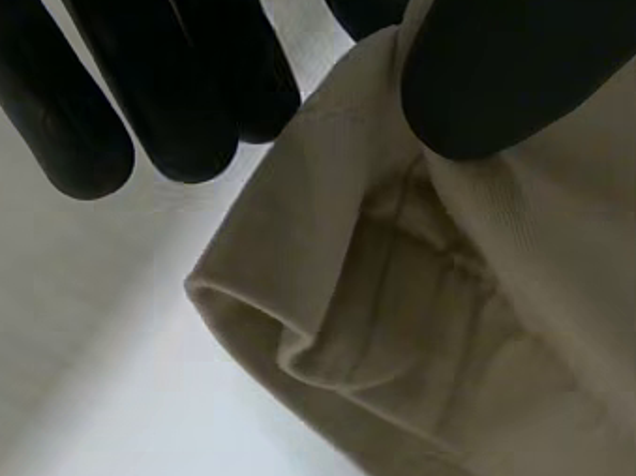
Where along the depth axis is point (98, 237), counting from the camera?
[a] 116.9 cm [b] 59.9 cm
[b] 59.9 cm
Report the point-to-point distance between point (0, 160) and point (149, 371).
[a] 139.4 cm [b] 38.0 cm [c] 72.8 cm [d] 19.9 cm
[d] 19.9 cm
What distance separates point (0, 160) from the camera?
[a] 32.6 cm [b] 19.4 cm [c] 54.8 cm [d] 92.3 cm
[c] 54.8 cm
Camera distance of point (149, 371)?
[a] 35.1 cm [b] 56.8 cm
[b] 56.8 cm
How far off is point (117, 428) from whoever took this picture?
[a] 105.4 cm [b] 29.0 cm [c] 15.2 cm [d] 55.3 cm
[d] 55.3 cm
